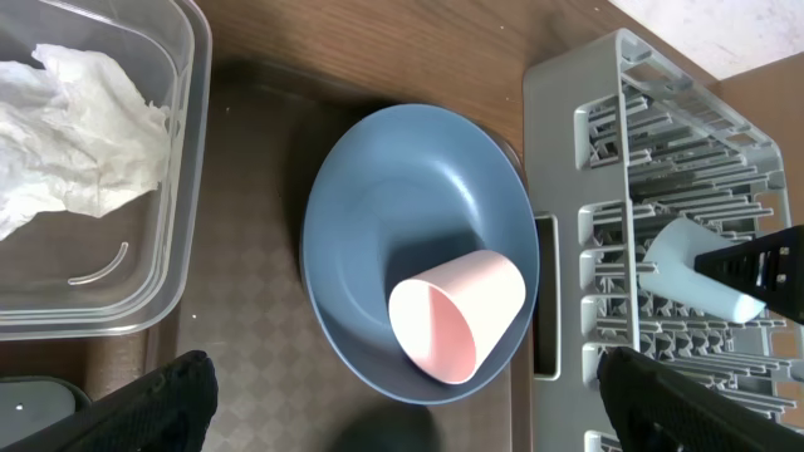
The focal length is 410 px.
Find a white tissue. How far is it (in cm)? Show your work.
Pixel: (84, 139)
Edges: (84, 52), (84, 214)
Size in the image = 214 - 52 = 162 px
Real size ≈ 6.6 cm
Distance from the camera = focal length · real size / size in the image = 410 · 6.6 / 162 = 16.7 cm
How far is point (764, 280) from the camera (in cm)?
31.0
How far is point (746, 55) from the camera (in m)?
0.722
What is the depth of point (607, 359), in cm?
9.1
